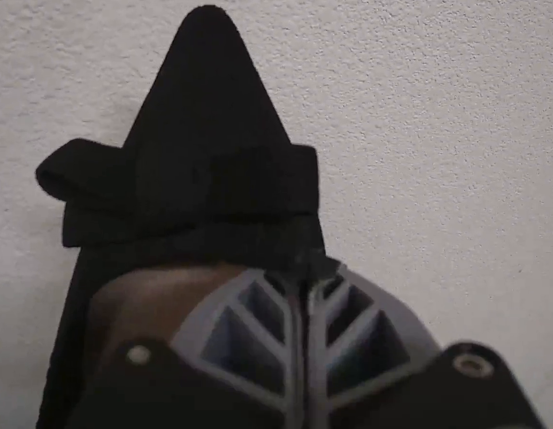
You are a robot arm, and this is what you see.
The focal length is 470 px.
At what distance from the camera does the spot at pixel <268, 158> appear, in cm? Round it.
Approximately 13cm.
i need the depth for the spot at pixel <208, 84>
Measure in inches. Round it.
Approximately 5in.
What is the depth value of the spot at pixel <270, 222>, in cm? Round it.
Approximately 13cm.
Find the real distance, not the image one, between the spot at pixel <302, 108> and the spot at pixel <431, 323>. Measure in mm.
Approximately 316mm.
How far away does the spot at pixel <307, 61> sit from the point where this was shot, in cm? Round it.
Approximately 24cm.
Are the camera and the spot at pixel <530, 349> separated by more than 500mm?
Yes.
